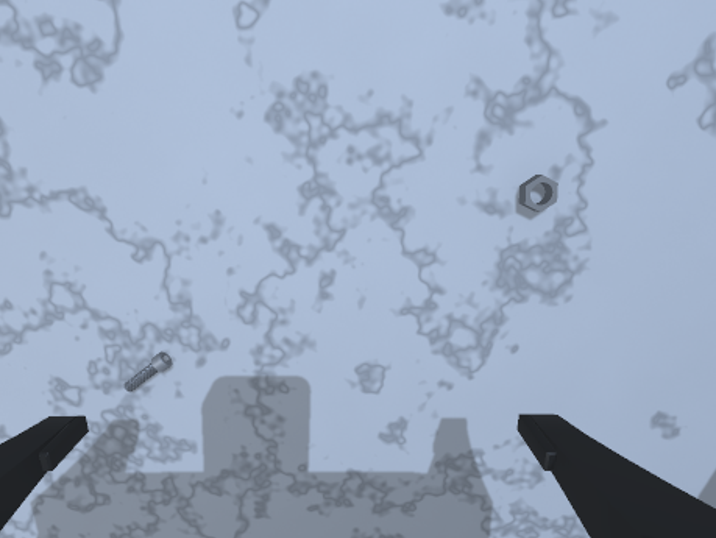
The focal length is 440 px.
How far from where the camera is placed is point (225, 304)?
0.146 m

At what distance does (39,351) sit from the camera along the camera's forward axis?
14.6cm

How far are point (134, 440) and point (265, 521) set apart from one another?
0.061 metres

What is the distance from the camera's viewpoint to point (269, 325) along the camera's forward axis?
0.487ft

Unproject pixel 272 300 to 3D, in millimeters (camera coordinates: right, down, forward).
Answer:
(-30, 11, 147)

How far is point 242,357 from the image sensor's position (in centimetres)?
15.0

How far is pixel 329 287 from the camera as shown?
0.482 ft

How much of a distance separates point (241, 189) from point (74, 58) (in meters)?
0.060

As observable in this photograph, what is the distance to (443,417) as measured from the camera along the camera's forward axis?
159 millimetres

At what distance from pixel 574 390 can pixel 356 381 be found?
3.09 inches

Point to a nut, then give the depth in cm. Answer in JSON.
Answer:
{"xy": [548, 197], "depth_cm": 14.2}

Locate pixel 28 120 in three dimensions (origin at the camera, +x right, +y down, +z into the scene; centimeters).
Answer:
(-10.2, -4.5, 13.1)

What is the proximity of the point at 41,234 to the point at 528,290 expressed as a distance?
16.3 centimetres

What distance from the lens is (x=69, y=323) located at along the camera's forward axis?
0.145 meters

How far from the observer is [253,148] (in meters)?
0.137

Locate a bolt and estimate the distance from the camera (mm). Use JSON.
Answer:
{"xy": [148, 371], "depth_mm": 145}
